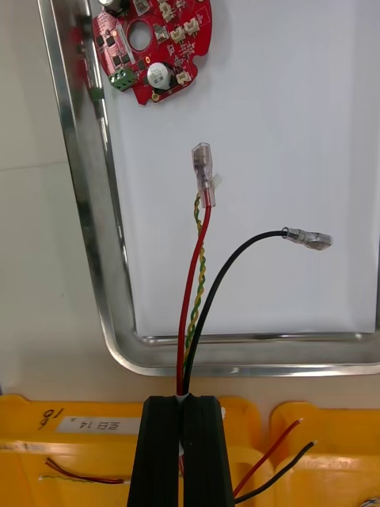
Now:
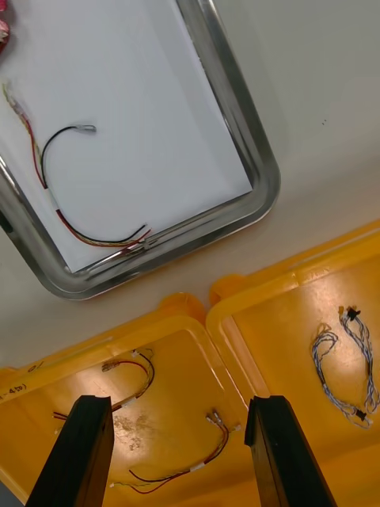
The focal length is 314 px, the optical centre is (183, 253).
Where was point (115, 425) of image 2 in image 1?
hidden
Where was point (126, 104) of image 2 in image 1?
[283, 194]
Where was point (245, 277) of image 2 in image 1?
[321, 413]
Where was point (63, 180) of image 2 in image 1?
[174, 241]
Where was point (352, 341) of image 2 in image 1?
out of view
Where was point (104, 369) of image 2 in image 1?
hidden
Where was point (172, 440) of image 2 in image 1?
out of view
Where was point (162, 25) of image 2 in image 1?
[363, 133]
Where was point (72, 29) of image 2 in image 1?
[262, 97]
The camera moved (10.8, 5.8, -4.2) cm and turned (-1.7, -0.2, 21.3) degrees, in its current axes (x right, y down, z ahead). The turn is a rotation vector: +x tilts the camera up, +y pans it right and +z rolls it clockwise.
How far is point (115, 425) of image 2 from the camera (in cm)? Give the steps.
Match in image 1: hidden, so can't triangulate
Estimated depth ≈ 41.5 cm
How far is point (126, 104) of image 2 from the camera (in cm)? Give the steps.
Match in image 1: (283, 194)
Lens distortion: small
With the camera's turn undone = (283, 194) rotated by (1.7, 0.2, -21.3) degrees = (255, 152)
Shift in x = 255 - 126 = 129 px
Pixels from centre = 255 - 183 = 72 px
Depth = (focal length · move right - pixels from centre · move ahead) / shift = (314 · 10.8 - 72 · (-4.2)) / 129 = (3391.2 - (-302.4)) / 129 = 3693.6 / 129 = 28.6 cm
